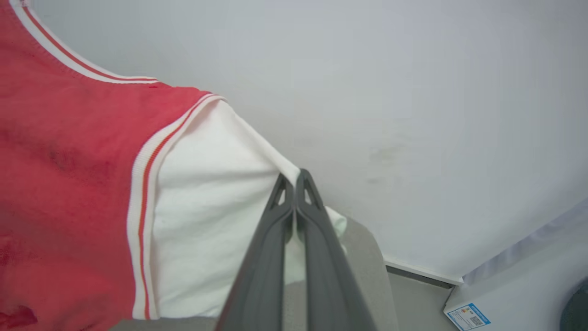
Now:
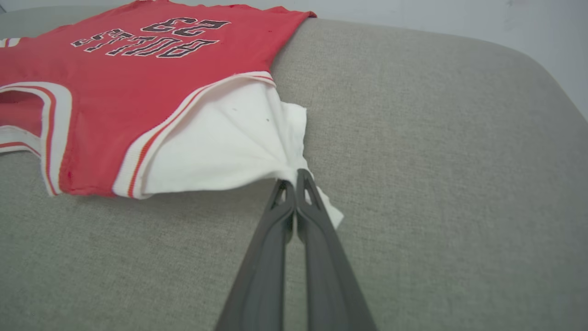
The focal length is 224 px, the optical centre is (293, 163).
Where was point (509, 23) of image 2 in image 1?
[369, 194]
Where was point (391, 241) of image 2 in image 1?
out of view
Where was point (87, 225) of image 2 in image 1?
out of view
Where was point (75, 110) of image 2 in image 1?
out of view
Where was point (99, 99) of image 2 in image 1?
out of view
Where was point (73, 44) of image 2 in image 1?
out of view
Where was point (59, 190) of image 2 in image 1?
out of view
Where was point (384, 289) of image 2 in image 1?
out of view
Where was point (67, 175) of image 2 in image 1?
out of view
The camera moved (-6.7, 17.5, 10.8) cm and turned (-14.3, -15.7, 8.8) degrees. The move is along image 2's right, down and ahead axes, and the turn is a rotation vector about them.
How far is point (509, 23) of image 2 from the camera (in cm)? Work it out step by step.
In image 1: (369, 194)
Lens distortion: too large to triangulate
Depth by eye ≈ 41.7 cm
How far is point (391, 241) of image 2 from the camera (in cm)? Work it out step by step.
In image 1: out of view, so can't triangulate
Depth by eye ≈ 14.9 cm
